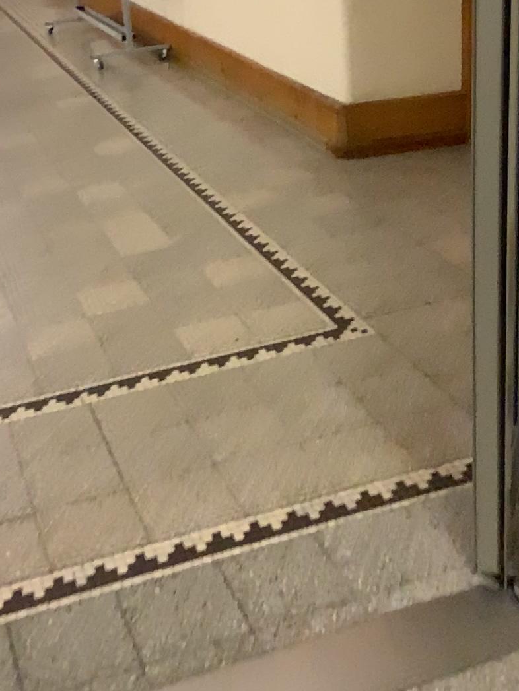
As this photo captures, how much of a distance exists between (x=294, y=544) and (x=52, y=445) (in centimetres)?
68

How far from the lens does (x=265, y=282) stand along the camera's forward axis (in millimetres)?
3203

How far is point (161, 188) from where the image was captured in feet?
13.3

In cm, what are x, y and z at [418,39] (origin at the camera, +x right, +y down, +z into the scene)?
(64, -121, 411)

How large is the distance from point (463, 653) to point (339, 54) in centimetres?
280

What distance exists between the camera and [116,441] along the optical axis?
247 cm

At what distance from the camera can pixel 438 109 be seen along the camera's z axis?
167 inches

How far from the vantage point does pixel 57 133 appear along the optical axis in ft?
15.7

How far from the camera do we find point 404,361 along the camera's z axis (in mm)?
2699

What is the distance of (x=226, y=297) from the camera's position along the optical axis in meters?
3.13

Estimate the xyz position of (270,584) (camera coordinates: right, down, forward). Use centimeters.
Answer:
(2, 43, 200)

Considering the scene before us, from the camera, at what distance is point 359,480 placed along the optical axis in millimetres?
2270

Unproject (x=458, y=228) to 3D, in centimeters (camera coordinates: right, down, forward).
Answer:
(65, -39, 347)

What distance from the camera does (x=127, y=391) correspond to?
269cm
